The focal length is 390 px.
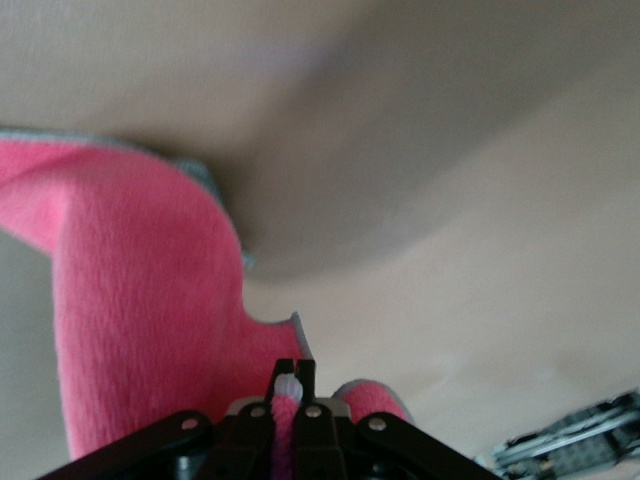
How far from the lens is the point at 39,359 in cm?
27.8

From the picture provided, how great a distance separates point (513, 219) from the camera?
24.9cm

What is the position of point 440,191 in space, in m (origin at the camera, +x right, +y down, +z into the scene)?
(0.068, -0.029, 0.223)

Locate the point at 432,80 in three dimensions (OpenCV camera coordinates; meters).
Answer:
(0.050, -0.073, 0.175)

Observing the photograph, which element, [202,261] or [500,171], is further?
[500,171]

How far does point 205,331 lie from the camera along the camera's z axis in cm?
14.6

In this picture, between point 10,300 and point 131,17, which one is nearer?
point 131,17

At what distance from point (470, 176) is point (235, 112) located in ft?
0.43

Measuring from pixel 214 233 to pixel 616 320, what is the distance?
40.4 centimetres

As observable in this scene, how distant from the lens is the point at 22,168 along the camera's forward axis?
160 millimetres

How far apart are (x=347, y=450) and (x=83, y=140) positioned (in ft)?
0.54

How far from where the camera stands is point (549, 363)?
42.7cm

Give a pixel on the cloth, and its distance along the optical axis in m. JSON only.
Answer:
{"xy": [140, 300], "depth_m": 0.136}

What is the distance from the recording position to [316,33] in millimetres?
154

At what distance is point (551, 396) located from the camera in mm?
510

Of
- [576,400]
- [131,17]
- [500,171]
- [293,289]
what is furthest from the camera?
[576,400]

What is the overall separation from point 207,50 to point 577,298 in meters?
0.35

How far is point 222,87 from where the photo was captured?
0.536 ft
